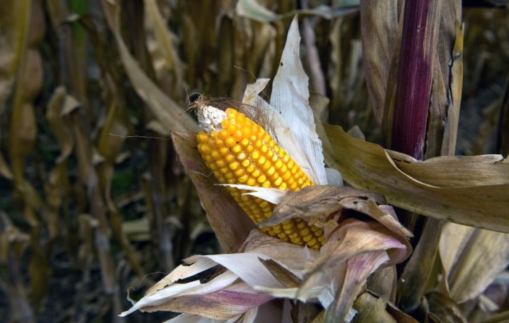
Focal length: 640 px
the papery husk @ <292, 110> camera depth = 24.1 inches
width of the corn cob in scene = 2.2 inches
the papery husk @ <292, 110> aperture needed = 2.4 inches
